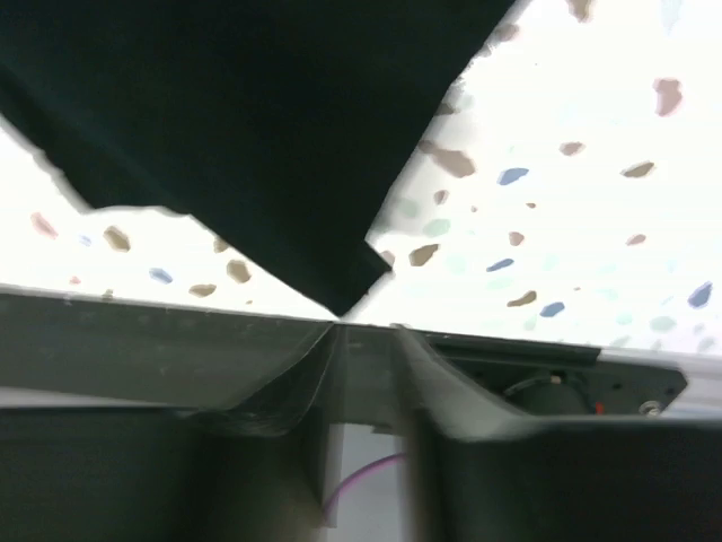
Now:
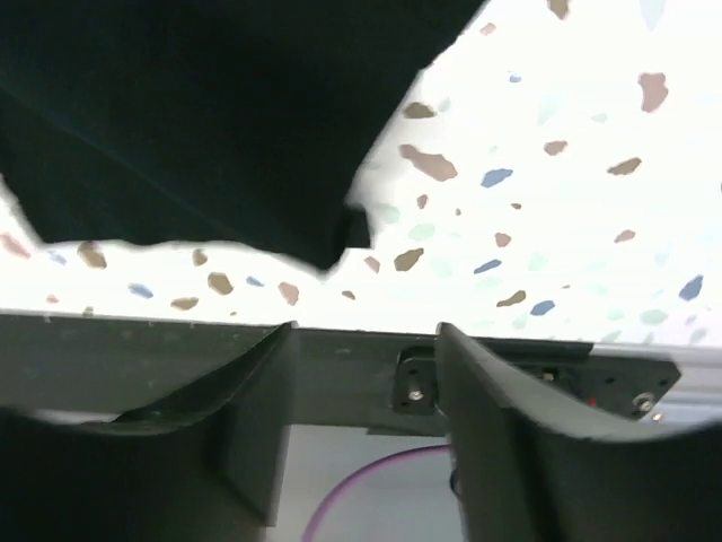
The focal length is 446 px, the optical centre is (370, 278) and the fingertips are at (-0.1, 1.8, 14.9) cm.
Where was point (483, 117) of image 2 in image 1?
[503, 116]
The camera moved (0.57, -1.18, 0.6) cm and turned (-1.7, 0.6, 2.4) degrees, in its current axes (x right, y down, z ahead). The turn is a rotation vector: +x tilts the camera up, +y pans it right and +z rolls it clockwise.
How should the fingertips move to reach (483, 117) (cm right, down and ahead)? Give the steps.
Same point in image 1: (503, 116)
Lens distortion: small
Without the rotation = (503, 116) rotated by (1.7, -0.6, -2.4) degrees = (492, 96)
Parallax in y = 96 − 117 = -21 px
Pixels from centre = 96 − 278 = -182 px
Depth = (focal length × move down − pixels from centre × move ahead) / parallax = (446 × (-1.18) − (-182) × 0.6) / (-21) = (-526.28 − (-109.2)) / (-21) = -417.08 / (-21) = 19.9 cm
Right of the camera = (x − centre x) × depth / focal length = (483 − 370) × 19.9 / 446 = 5.0 cm
Down from the camera = (y − centre y) × depth / focal length = (117 − 278) × 19.9 / 446 = -7.2 cm
Offset = (right, down, depth) − fingertips = (5.0, -7.2, 19.9) − (-0.1, 1.8, 14.9) = (5.1, -9.0, 5.0) cm
Would the fingertips close on that exact spot? no
